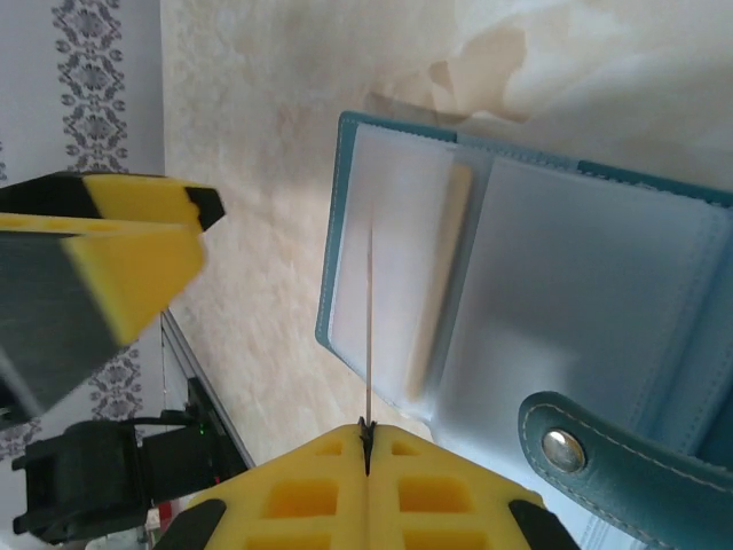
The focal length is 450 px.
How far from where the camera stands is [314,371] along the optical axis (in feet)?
0.82

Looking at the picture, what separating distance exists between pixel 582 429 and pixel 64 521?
0.40 meters

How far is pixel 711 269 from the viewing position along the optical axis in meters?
0.09

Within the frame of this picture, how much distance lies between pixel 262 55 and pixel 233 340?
0.22 metres

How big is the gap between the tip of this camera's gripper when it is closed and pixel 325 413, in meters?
0.15

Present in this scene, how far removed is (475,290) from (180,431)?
37.7 centimetres

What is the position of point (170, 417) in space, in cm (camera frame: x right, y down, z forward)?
(-20.3, 14.2, 46.2)

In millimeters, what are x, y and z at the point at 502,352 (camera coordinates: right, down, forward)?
(38, 20, 127)

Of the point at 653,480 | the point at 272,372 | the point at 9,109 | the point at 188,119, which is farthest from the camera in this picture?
the point at 9,109

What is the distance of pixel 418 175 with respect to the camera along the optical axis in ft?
0.49

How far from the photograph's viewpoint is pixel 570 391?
11.0 centimetres

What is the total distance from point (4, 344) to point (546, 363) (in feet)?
0.48

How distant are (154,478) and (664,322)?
41.3 centimetres

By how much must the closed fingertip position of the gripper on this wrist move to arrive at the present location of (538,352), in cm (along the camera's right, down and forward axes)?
(4.4, -1.6, 2.4)

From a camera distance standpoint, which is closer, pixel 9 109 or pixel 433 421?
pixel 433 421

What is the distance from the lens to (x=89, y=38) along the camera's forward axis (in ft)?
1.78

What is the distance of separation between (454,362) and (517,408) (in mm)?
26

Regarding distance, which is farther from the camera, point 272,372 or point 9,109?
point 9,109

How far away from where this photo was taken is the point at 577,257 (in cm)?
10.5

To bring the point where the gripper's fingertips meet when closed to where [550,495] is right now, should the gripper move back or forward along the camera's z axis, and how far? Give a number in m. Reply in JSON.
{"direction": "forward", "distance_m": 0.026}

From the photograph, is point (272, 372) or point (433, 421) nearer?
point (433, 421)

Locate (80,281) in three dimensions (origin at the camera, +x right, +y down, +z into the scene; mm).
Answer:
(-79, 0, 123)

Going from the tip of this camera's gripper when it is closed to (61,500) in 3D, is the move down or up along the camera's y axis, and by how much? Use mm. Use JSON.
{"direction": "down", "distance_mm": 132}

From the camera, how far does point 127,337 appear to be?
13.2 centimetres

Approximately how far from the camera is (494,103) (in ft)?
0.44

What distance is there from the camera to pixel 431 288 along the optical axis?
0.489 ft

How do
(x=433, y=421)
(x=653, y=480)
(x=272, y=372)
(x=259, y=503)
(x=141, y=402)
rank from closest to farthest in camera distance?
1. (x=259, y=503)
2. (x=653, y=480)
3. (x=433, y=421)
4. (x=272, y=372)
5. (x=141, y=402)
